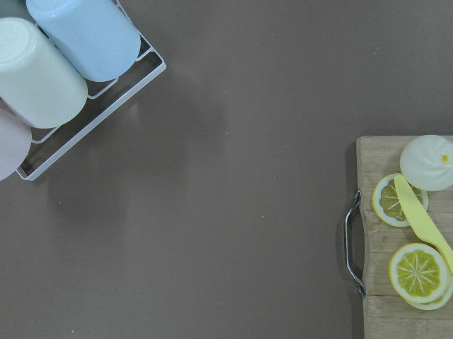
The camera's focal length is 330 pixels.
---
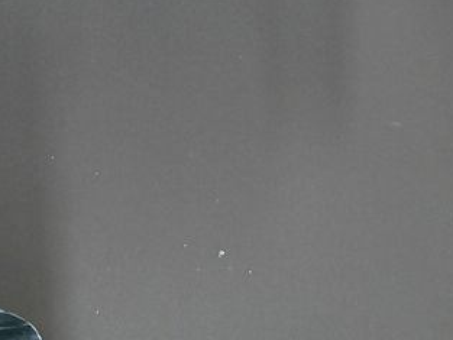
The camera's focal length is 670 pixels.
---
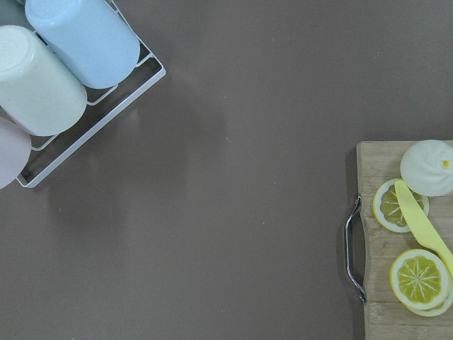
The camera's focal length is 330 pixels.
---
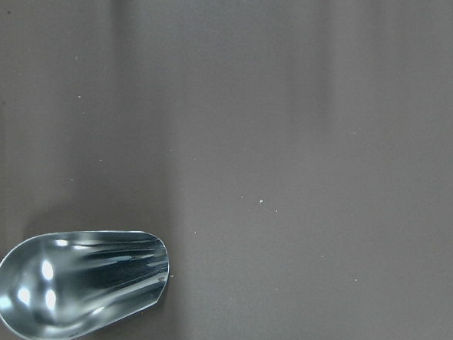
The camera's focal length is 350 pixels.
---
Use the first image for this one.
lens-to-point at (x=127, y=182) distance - 40.2 centimeters
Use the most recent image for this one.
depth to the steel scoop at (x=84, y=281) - 33.3 centimeters
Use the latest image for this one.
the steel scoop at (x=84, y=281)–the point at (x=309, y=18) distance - 32.6 centimeters
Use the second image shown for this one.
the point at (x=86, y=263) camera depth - 33.9 centimeters
